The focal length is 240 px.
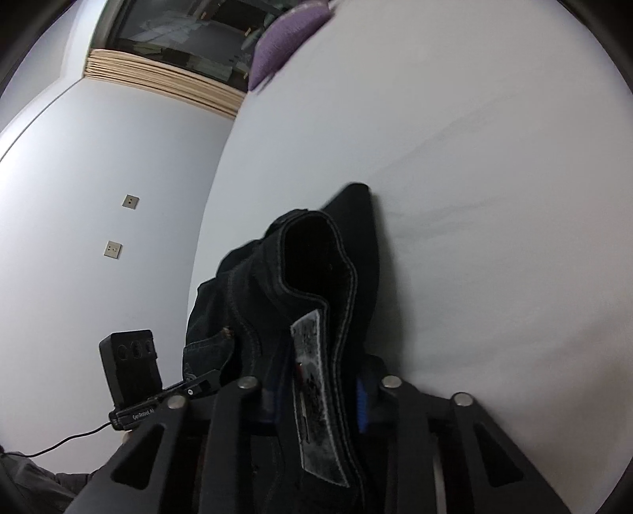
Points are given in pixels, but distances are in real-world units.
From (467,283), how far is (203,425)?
4.84 inches

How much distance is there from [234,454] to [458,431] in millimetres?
70

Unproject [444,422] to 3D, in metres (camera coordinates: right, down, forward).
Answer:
(0.047, 0.054, 0.066)

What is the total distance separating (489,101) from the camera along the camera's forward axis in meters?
0.09

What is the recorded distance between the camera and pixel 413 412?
6.6cm

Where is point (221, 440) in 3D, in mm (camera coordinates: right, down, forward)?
(-26, 46, 52)

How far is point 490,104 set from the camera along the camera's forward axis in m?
0.09

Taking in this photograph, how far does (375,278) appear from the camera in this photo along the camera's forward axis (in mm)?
125

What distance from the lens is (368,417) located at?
0.07m

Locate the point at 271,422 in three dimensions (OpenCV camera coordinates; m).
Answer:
(-0.014, 0.048, 0.067)

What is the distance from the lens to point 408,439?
54 mm

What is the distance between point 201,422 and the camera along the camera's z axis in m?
0.06

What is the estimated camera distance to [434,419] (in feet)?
0.22

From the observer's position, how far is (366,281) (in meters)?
0.12
